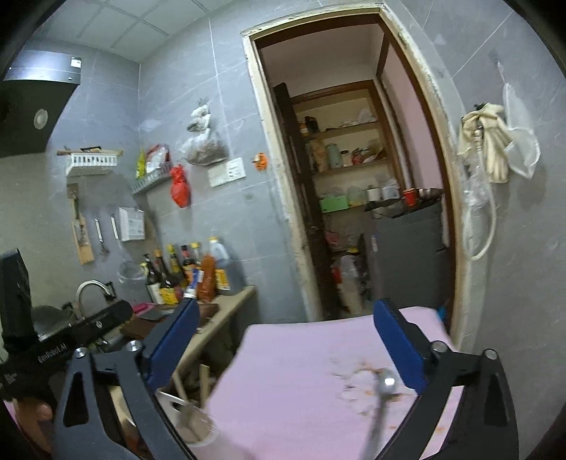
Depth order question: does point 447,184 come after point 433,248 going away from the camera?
No

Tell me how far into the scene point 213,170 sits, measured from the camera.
87.9 centimeters

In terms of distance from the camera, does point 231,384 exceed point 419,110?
No

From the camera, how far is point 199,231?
97.2 centimeters

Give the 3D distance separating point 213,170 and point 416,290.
128.9 centimeters

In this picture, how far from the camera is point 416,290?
111.9 centimeters

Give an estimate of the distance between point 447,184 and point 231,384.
103.0 centimeters

